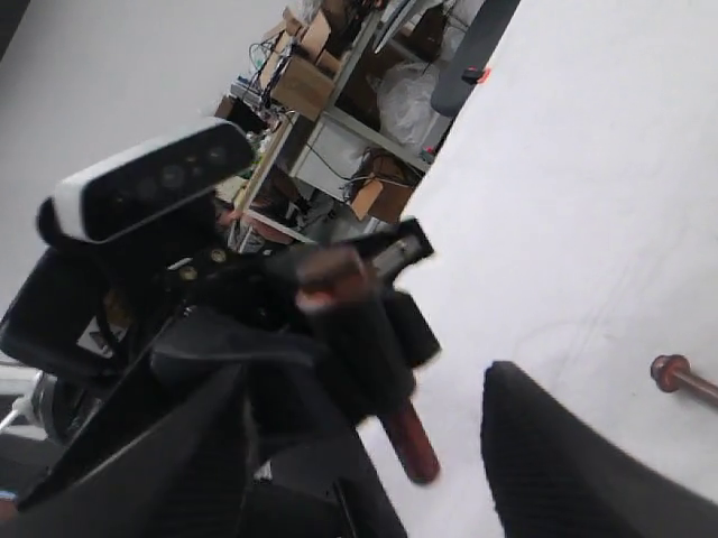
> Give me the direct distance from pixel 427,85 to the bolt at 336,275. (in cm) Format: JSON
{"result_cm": 220.7}
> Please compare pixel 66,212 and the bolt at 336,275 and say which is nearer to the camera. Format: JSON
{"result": "bolt at 336,275"}
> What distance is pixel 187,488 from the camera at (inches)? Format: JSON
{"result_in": 3.4}
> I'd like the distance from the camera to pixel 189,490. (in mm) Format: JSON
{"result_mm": 86}
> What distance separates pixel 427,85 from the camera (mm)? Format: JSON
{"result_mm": 2228}
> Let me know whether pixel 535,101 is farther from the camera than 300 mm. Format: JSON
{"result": true}
